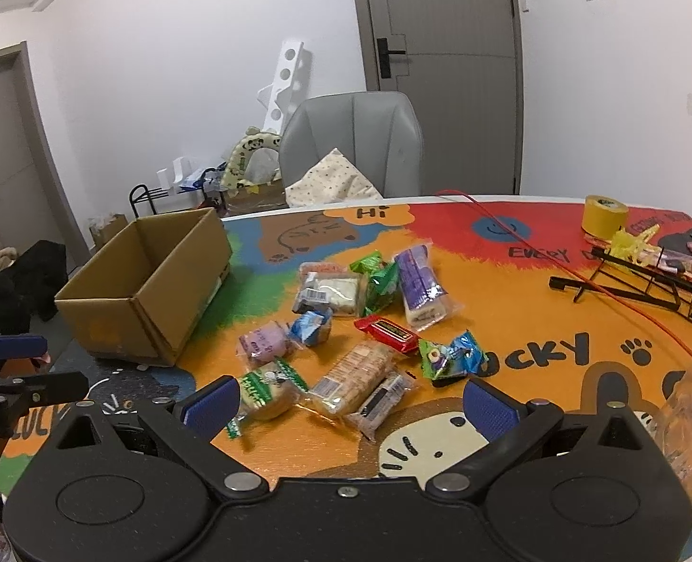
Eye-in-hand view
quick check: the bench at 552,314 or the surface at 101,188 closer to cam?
The bench at 552,314 is in front.
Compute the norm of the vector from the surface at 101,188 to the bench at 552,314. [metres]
Looks like 2.979 metres.
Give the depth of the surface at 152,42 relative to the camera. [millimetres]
Its depth is about 1628 millimetres.
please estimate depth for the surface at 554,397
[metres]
That's 0.264 metres.
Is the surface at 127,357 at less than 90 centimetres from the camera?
yes
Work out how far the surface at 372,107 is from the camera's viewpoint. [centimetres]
Maybe 105.9 centimetres.
